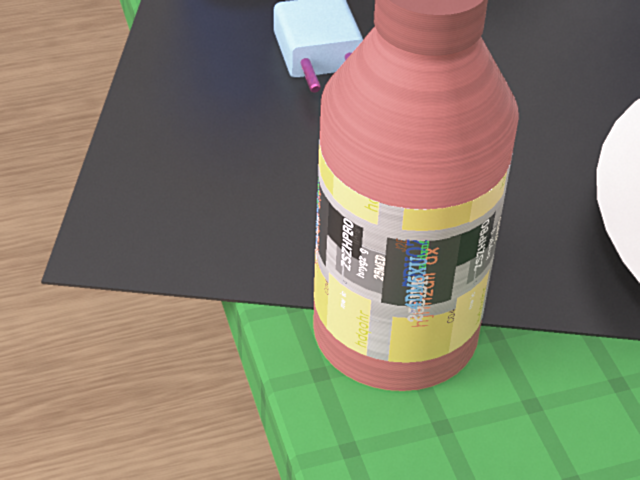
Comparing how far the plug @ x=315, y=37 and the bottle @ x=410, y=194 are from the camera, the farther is the plug.
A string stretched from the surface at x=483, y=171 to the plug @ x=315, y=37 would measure 19 centimetres.
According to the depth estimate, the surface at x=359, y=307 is 39 centimetres from the camera.
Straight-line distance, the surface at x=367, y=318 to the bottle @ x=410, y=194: 6 centimetres.
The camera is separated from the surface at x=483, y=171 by 35 centimetres.
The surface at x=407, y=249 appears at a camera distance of 36 centimetres.
